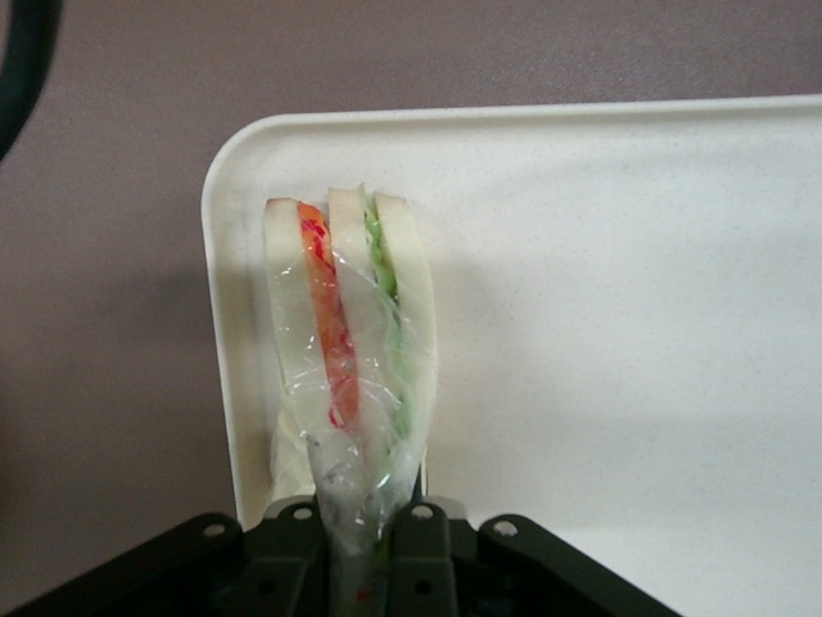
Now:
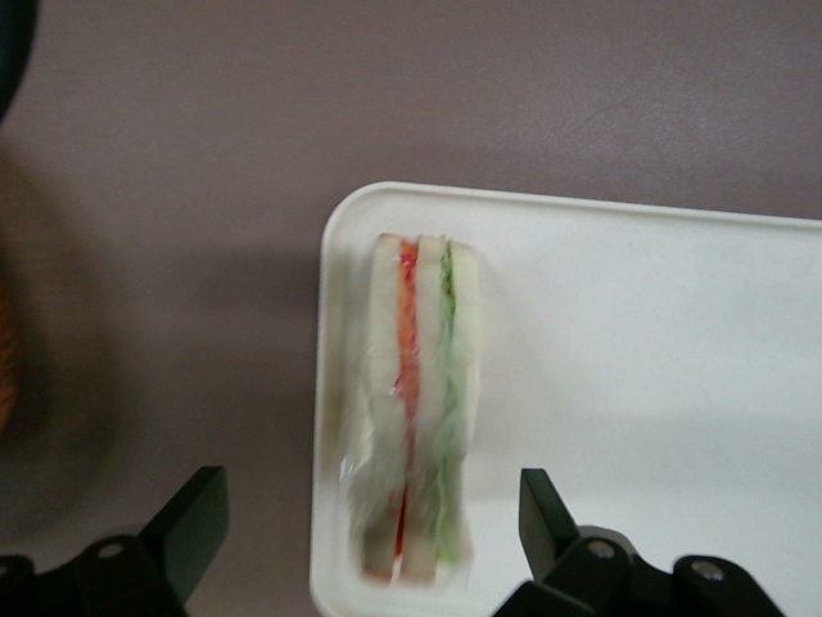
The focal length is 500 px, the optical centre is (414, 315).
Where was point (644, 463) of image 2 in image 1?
[680, 468]
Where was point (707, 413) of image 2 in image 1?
[759, 390]
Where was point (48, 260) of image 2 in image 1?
out of view
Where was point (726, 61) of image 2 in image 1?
out of view
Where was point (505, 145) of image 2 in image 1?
[435, 48]
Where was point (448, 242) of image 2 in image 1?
[373, 194]
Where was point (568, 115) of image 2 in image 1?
out of view
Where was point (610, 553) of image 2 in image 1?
on the gripper
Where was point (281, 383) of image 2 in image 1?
[182, 416]
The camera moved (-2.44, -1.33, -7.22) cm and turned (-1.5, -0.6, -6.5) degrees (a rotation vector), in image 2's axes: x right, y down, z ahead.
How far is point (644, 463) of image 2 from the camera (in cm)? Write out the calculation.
Match in image 1: (680, 468)
Lens distortion: small
Corrected for the turn = (680, 468) rotated by (1.5, 0.6, 6.5) degrees = (666, 484)
Disparity in x = 666 - 644 = 22 px
Pixels from centre = 666 - 414 = 252 px
Depth = (focal length × move right - pixels from centre × move ahead) / disparity = (500 × (-2.44) - 252 × (-7.22)) / 22 = (-1220 - (-1819.44)) / 22 = 599.44 / 22 = 27.2 cm
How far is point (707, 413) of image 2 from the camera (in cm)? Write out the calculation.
Match in image 1: (759, 390)
Lens distortion: small
Corrected for the turn = (759, 390) rotated by (1.5, 0.6, 6.5) degrees = (755, 416)
Disparity in x = 755 - 707 = 48 px
Pixels from centre = 755 - 414 = 341 px
Depth = (focal length × move right - pixels from centre × move ahead) / disparity = (500 × (-2.44) - 341 × (-7.22)) / 48 = (-1220 - (-2462.02)) / 48 = 1242.02 / 48 = 25.9 cm
